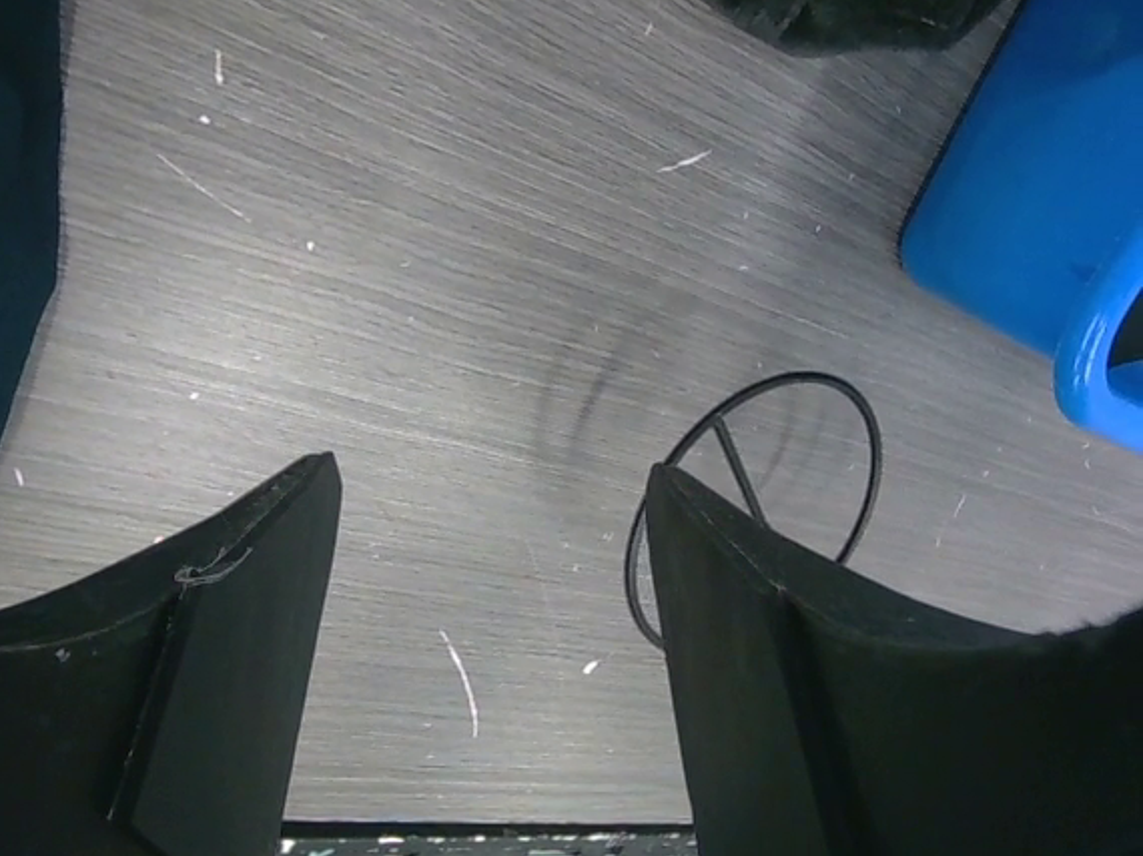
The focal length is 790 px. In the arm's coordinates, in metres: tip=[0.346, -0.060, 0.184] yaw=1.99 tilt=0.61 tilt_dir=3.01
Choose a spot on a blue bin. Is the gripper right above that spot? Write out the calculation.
Blue bin: pixel (1025, 223)
Spot straight below the gripper: (340, 273)
Error right in the image ≈ 0.265 m
Error up in the image ≈ 0.020 m
Image right, in the arm's axes = (cos(yaw), sin(yaw)) = (cos(1.99), sin(1.99)) = (-0.407, 0.913)
Image up, in the arm's axes = (-sin(yaw), cos(yaw)) = (-0.913, -0.407)
Move = error right × image right + error up × image up = 0.265 × (-0.407, 0.913) + 0.020 × (-0.913, -0.407) = (-0.126, 0.234) m
New position = tip + move = (0.346, -0.060) + (-0.126, 0.234) = (0.220, 0.174) m
Distance to move = √((-0.126)² + 0.234²) = 0.266 m
Lined up (within 0.02 m)? 0.266 ≥ 0.02, so no
